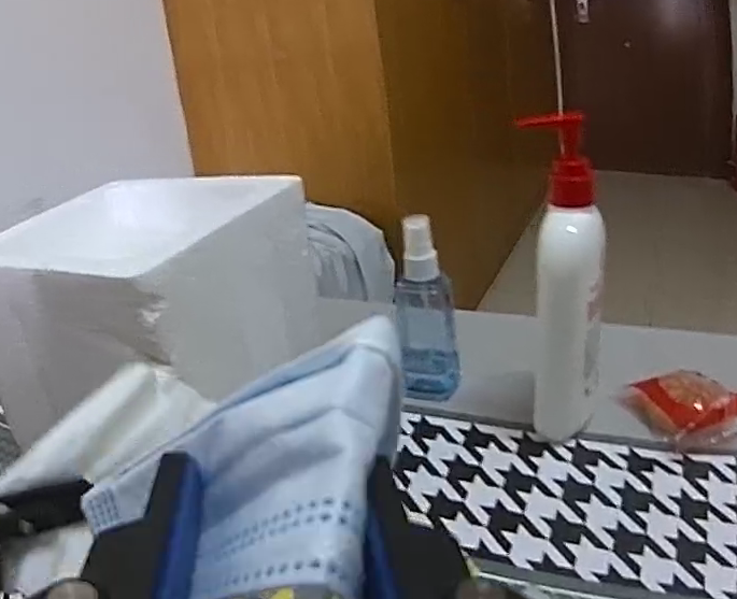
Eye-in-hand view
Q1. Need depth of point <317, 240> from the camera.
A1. 4.8 ft

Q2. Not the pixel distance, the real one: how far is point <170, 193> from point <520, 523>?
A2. 1.1 ft

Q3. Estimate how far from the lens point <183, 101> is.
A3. 5.5 ft

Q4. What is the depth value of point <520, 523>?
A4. 1.1 ft

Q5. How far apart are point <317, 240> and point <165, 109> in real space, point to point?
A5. 1.9 ft

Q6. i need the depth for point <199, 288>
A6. 1.1 ft

